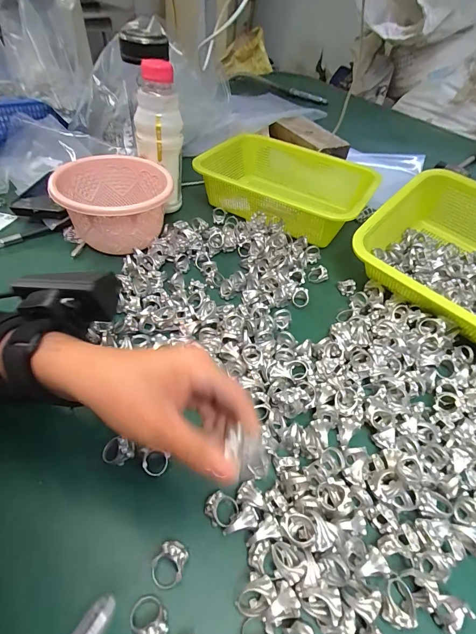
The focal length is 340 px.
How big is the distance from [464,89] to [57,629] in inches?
76.17

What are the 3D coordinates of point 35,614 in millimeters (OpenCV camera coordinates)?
(-126, 186, 215)

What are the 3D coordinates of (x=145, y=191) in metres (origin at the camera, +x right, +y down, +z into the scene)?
(-0.138, -0.186, 0.511)

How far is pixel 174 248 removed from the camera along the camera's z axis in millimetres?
465

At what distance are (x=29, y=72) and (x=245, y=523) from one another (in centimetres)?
86.8

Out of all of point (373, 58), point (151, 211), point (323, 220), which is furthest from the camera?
point (373, 58)

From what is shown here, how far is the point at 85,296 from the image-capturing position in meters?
0.22

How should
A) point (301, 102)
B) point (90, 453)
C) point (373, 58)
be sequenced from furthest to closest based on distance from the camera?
point (373, 58) → point (301, 102) → point (90, 453)

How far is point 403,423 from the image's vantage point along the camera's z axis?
31.8 centimetres

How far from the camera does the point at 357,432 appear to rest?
0.32 m

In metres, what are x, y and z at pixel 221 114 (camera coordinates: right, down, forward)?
(-0.034, -0.417, 0.712)

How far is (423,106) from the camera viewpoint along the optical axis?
1.74 meters

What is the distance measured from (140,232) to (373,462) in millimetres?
375

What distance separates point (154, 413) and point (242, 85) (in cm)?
121.4

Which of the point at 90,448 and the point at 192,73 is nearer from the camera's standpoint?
the point at 90,448

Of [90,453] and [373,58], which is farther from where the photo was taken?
[373,58]

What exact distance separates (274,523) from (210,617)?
0.07 metres

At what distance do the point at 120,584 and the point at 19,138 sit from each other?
2.283 ft

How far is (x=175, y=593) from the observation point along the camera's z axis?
0.23 meters

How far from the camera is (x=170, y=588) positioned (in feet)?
0.77

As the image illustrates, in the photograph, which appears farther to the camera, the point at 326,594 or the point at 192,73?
the point at 192,73

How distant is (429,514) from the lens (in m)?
0.27

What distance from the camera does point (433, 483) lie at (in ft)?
0.93
